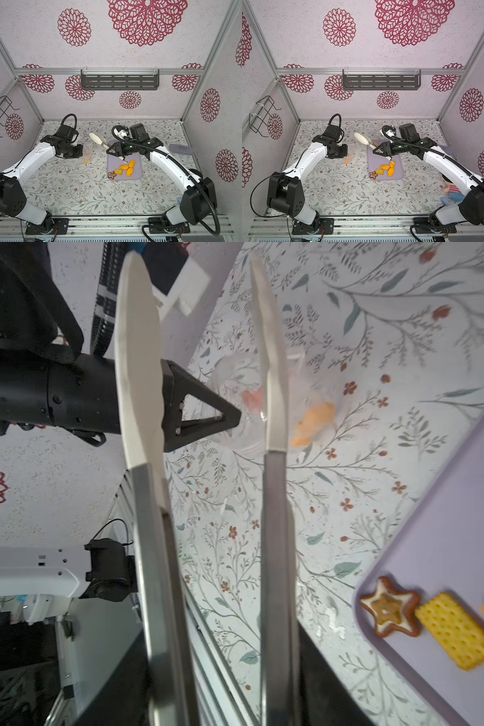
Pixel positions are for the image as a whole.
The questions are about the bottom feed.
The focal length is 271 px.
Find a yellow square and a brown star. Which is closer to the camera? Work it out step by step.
Yellow square: at (454, 631), depth ≈ 22.0 cm
Brown star: at (390, 612), depth ≈ 24.6 cm
Depths: 22.0 < 24.6
Closer to the camera: yellow square
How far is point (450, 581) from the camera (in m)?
0.235
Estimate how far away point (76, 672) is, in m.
0.733
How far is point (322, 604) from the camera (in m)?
0.311
